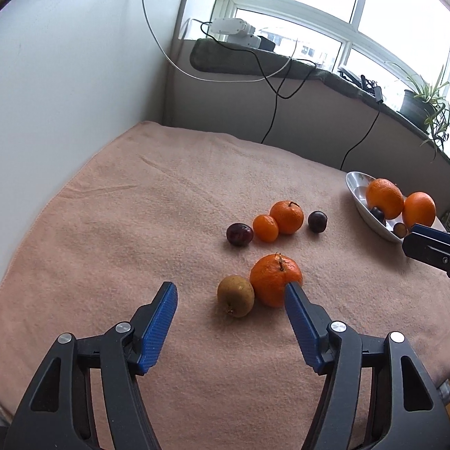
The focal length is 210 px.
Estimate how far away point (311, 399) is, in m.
0.11
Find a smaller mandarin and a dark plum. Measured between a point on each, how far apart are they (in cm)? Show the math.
Smaller mandarin: pixel (264, 225), depth ≈ 20.6 cm
Dark plum: pixel (239, 235), depth ≈ 19.0 cm
Gap across the image ≈ 2.7 cm
Depth gap = 20.6 - 19.0 = 1.6 cm
Total distance = √(gap across the image² + depth gap²) = √(2.7² + 1.6²) = 3.1 cm
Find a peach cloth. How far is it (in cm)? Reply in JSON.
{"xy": [147, 211], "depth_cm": 20.4}
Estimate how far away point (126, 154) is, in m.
0.27
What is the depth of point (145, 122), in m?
0.36
